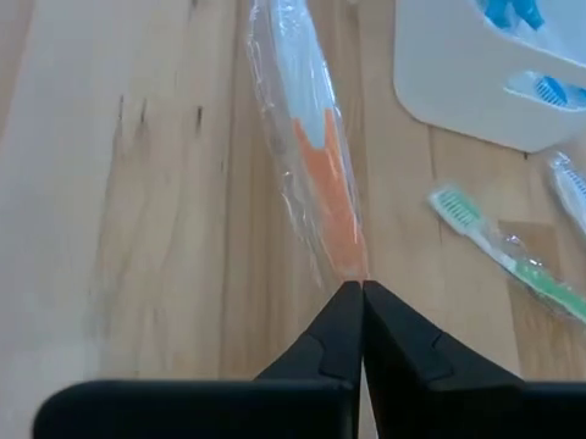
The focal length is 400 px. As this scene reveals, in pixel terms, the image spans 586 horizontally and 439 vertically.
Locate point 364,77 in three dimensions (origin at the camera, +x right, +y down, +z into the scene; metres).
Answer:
(0.045, -0.089, 0.245)

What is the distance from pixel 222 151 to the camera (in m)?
0.21

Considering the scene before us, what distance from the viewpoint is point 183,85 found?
21.3cm

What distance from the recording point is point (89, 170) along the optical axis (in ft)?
0.62

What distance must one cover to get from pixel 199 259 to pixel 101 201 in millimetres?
50

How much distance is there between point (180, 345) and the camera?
17.4 centimetres

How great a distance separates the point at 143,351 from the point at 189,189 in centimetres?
7.6

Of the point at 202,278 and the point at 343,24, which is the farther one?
the point at 343,24

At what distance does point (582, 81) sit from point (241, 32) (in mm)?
184

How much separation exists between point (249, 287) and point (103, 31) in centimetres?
15.2

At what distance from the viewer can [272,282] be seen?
0.19 metres

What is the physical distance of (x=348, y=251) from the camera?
0.368 ft

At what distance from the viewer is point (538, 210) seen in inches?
9.77

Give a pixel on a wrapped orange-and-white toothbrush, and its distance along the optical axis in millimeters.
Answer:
(315, 170), 119 millimeters

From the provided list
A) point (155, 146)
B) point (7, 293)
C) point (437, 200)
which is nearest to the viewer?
point (7, 293)

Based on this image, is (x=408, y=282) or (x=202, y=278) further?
(x=408, y=282)

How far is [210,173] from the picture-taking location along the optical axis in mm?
202

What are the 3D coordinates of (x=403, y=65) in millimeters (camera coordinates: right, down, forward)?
(67, -94, 235)
